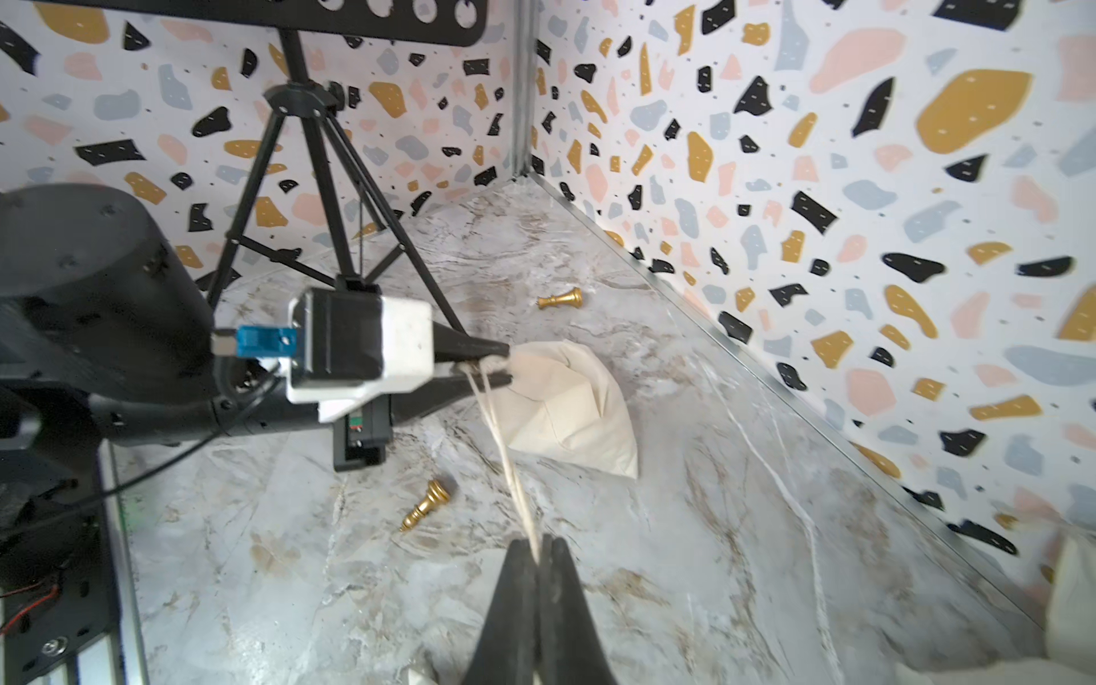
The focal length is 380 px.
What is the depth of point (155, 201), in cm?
50.5
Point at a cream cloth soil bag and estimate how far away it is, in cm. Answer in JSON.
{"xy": [576, 436], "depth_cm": 42.7}
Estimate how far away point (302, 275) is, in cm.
58.9
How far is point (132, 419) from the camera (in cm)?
19.9
